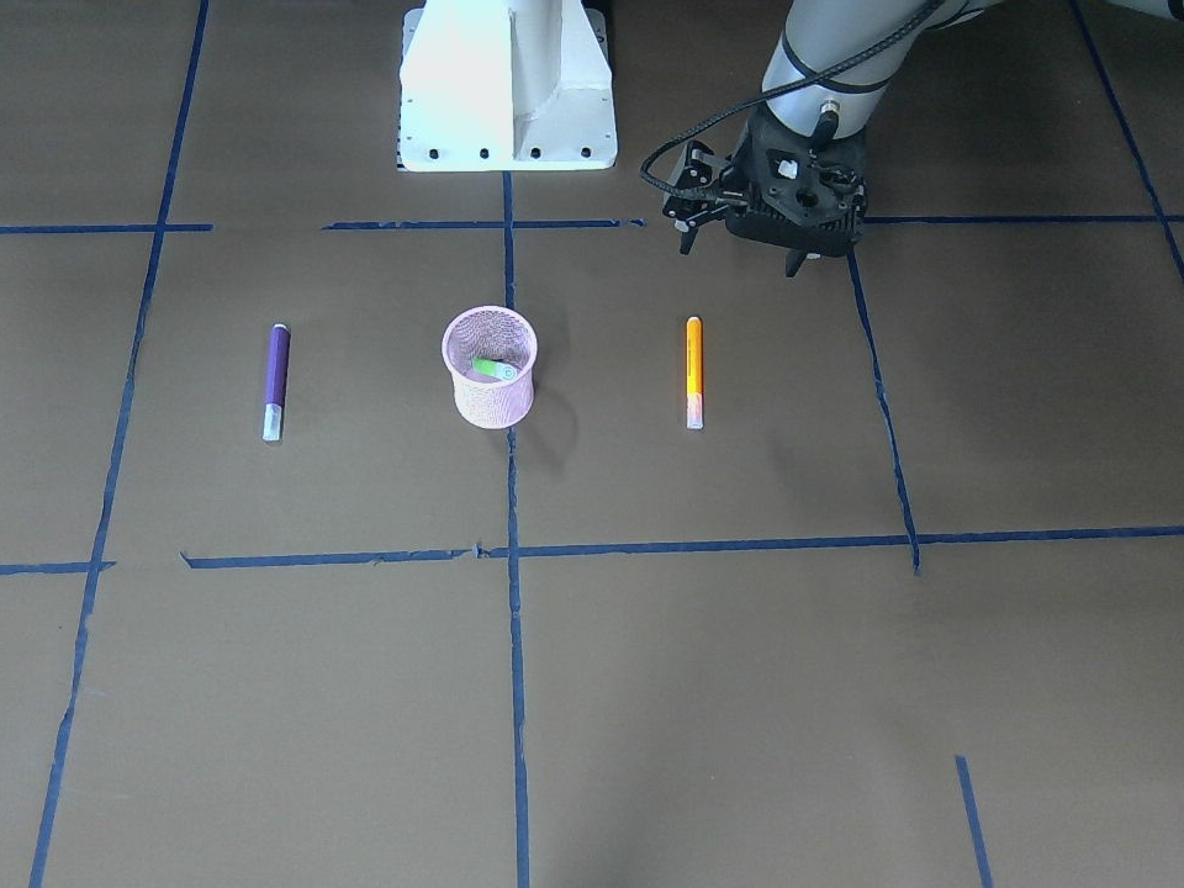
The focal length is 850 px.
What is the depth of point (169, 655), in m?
0.782
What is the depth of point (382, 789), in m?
0.746
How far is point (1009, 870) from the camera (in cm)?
73.5
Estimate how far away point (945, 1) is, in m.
0.476
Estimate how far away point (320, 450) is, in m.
0.872
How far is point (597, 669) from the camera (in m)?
0.788
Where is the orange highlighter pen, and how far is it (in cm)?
(693, 331), 93.6 cm
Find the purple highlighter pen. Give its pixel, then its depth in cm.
(278, 374), 89.2 cm
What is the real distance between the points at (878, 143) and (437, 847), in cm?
94.5
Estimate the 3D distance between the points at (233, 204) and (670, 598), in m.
0.671
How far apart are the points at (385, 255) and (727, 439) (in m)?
0.438
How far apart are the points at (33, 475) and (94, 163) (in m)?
0.396
